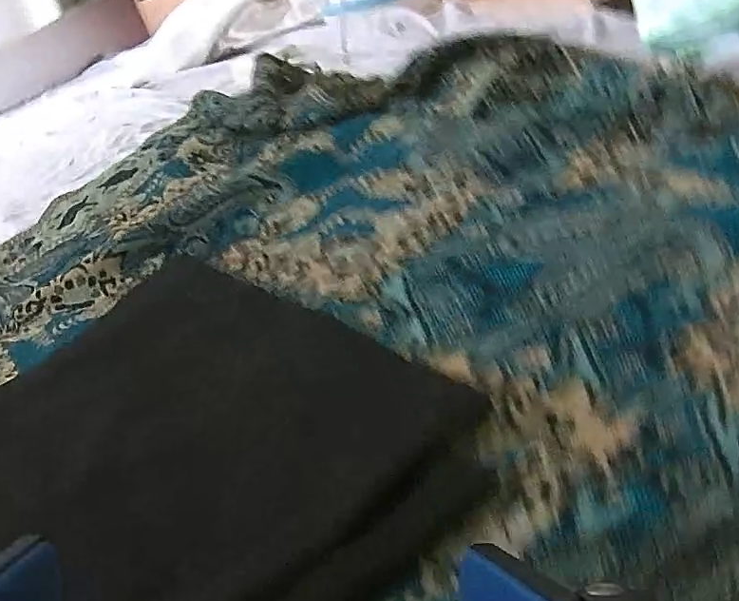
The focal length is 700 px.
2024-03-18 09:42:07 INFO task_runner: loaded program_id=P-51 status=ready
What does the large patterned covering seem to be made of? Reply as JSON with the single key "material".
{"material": "fabric"}
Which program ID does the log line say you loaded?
P-51
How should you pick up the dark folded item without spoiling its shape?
Grip all its layers together at one edge and lift slowly so it doesn't unfold.
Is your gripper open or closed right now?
It's open.
between the spot at (301, 99) and the spot at (294, 226) which is further from camera
the spot at (301, 99)
